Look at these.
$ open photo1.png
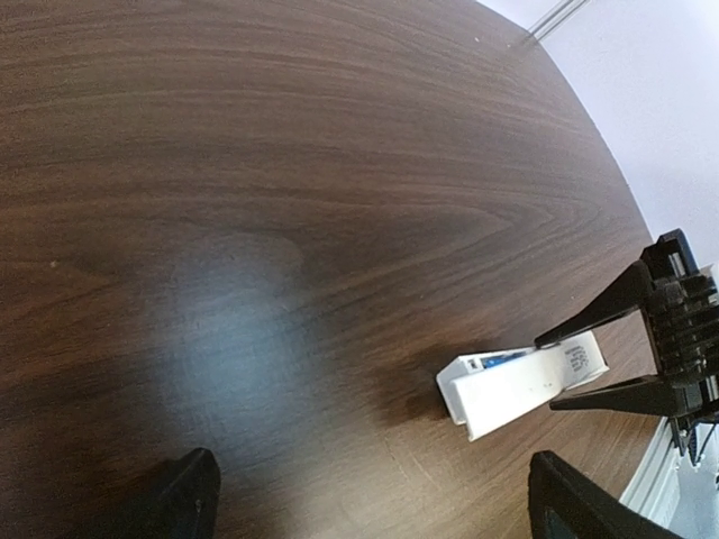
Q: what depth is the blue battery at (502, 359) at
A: ~18.3 cm
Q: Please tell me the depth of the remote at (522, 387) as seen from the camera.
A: ~17.7 cm
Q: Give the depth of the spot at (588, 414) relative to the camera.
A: ~25.8 cm
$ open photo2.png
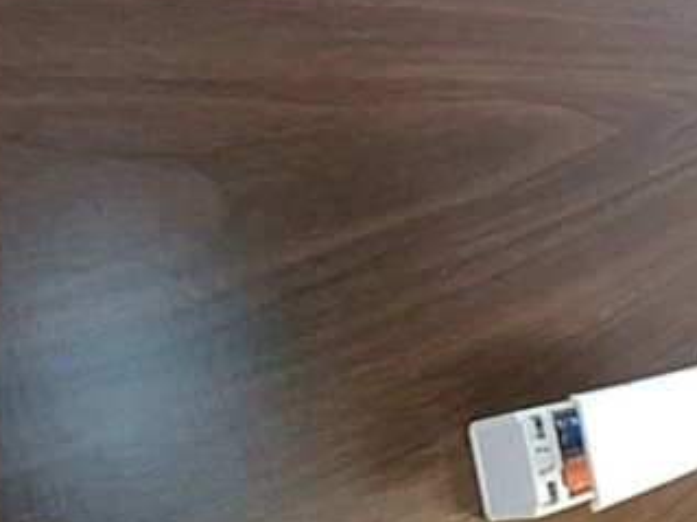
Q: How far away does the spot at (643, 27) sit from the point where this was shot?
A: ~33.7 cm
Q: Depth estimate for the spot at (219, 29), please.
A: ~20.9 cm
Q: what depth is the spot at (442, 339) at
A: ~21.2 cm
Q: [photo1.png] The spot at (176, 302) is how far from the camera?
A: ~13.9 cm
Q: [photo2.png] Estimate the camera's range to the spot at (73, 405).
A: ~15.6 cm
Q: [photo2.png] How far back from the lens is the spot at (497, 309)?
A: ~22.6 cm
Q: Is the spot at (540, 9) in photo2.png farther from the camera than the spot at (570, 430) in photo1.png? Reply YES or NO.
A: YES
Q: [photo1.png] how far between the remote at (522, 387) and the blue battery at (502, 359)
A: ~1.8 cm
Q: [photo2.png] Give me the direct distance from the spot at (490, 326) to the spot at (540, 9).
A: ~15.1 cm
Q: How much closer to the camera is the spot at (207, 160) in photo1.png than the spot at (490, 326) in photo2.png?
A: 5.6 cm
